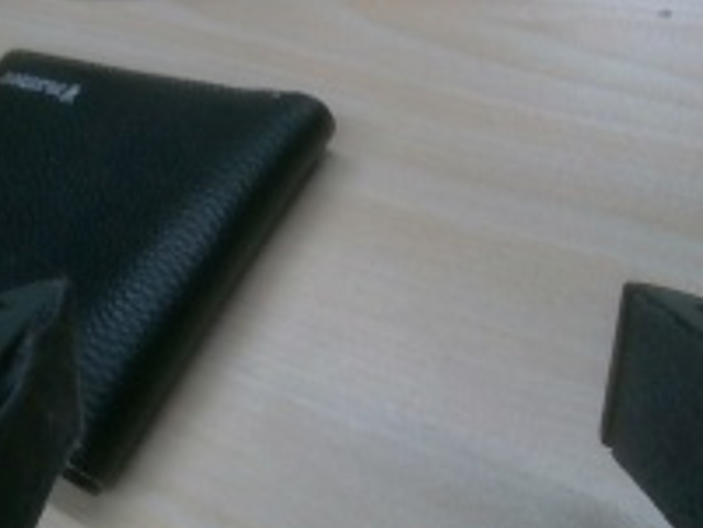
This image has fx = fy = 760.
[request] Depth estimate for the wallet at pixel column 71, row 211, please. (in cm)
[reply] roughly 17.4 cm
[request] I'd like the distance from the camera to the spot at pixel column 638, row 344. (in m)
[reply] roughly 0.096 m
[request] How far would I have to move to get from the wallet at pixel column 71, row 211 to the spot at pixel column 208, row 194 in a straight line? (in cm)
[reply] roughly 3.4 cm
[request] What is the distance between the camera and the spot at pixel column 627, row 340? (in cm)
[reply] roughly 9.8 cm
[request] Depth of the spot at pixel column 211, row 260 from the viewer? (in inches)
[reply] roughly 6.3 in
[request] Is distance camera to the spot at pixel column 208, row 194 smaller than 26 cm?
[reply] yes
